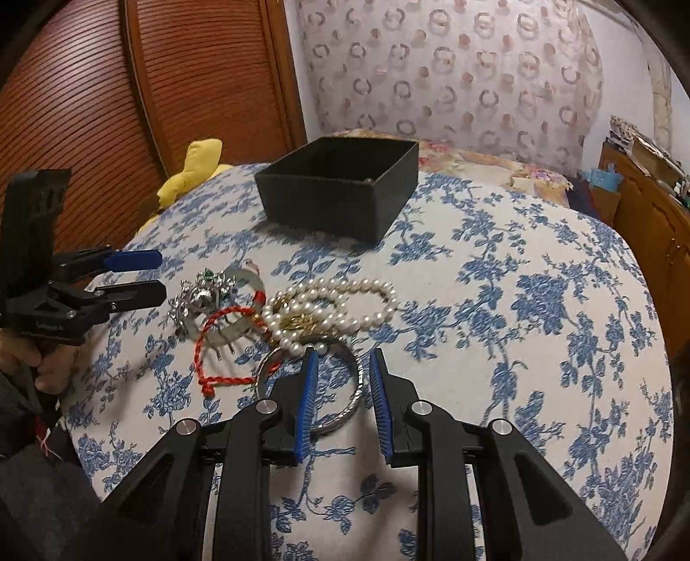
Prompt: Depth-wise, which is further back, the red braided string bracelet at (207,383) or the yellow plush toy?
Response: the yellow plush toy

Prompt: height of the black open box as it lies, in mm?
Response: ~57 millimetres

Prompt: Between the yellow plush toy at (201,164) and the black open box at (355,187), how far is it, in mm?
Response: ~612 millimetres

